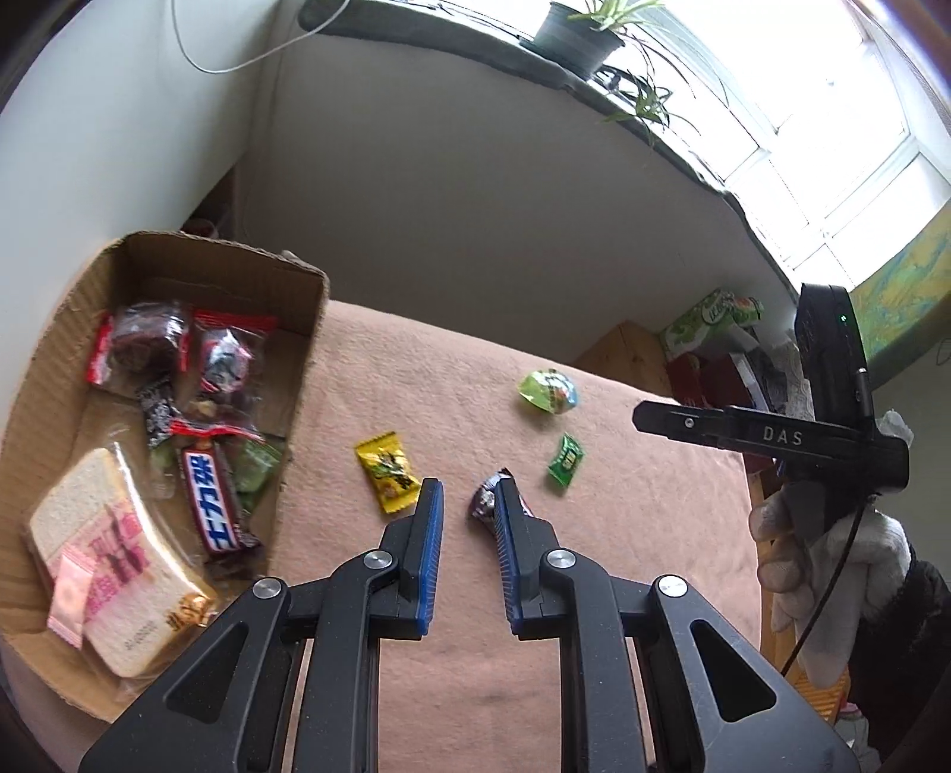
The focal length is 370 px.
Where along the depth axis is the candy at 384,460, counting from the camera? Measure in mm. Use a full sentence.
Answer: The candy at 384,460 appears at a camera distance of 218 millimetres.
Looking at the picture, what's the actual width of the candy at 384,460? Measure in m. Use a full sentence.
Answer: For the candy at 384,460, the width is 0.025 metres.
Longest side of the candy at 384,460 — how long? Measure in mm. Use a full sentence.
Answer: Along its longest axis, the candy at 384,460 measures 47 millimetres.
